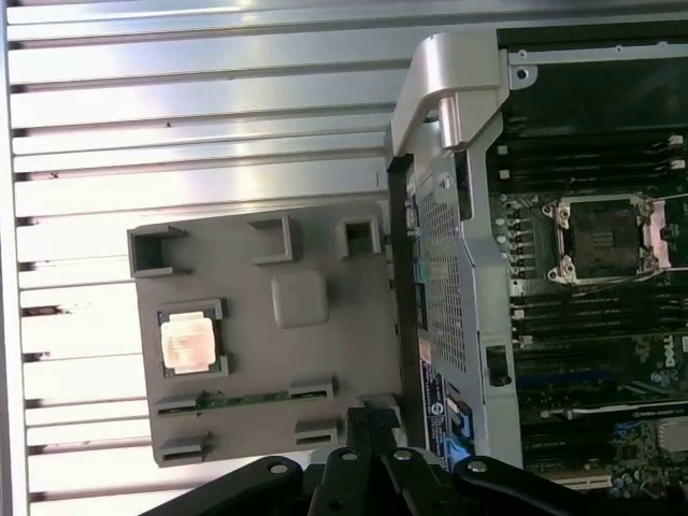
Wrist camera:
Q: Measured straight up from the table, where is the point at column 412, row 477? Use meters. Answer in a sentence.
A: Its height is 0.256m.
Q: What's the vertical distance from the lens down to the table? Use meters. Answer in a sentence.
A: The camera is at 0.367m.
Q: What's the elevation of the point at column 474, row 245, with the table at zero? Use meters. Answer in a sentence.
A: Its height is 0.148m.
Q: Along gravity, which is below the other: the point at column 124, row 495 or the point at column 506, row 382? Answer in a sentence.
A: It's the point at column 124, row 495.
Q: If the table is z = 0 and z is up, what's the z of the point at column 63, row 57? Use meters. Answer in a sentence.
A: Its height is 0.000m.
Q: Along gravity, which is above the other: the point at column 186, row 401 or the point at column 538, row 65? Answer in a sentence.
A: The point at column 538, row 65 is higher.
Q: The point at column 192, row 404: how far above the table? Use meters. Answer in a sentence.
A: Its height is 0.026m.
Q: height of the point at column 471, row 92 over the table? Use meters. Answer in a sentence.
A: It's 0.155m up.
